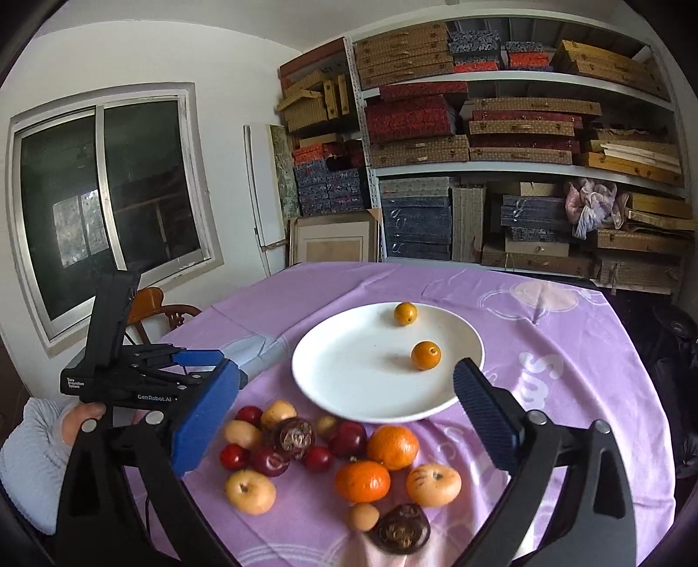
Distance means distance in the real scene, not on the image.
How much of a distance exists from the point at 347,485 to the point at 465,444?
5.01 inches

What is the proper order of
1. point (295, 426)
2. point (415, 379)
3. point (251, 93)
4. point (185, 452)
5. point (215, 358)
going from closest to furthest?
1. point (185, 452)
2. point (295, 426)
3. point (215, 358)
4. point (415, 379)
5. point (251, 93)

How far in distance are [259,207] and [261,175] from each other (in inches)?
8.34

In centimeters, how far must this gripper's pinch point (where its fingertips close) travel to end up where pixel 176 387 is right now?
13.0

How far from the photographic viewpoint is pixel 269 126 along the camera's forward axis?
1.51m

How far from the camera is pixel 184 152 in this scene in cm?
120.7

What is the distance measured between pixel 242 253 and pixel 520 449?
1693mm

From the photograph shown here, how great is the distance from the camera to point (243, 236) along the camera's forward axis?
156.4cm

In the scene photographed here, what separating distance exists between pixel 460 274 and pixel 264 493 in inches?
24.11

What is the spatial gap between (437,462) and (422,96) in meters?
1.33

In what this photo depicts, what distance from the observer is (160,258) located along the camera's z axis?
4.103 ft

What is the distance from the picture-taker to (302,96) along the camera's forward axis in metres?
1.37

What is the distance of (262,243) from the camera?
1.68 m

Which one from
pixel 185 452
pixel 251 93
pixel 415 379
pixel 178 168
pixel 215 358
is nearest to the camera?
pixel 185 452

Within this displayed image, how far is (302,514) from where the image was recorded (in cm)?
17.3

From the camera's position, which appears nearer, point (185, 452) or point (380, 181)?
point (185, 452)

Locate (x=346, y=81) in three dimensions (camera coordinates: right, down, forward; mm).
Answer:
(4, -1260, 1287)

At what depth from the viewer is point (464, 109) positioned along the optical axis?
1174mm

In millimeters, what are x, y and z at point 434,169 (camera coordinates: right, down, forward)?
(447, -595, 1209)

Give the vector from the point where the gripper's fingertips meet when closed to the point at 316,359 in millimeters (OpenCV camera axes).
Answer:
(-44, 67, 247)

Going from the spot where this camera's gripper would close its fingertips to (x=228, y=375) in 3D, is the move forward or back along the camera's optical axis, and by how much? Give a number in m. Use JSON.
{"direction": "back", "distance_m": 0.026}

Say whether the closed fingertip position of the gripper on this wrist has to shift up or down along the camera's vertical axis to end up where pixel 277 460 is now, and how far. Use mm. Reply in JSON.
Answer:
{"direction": "down", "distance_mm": 124}

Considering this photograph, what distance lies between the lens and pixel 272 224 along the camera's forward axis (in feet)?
5.63

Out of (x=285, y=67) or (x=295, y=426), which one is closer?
(x=295, y=426)

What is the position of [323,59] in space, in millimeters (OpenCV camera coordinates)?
(-149, -1544, 1321)

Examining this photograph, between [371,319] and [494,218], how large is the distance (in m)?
1.16

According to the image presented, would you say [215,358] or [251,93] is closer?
[215,358]
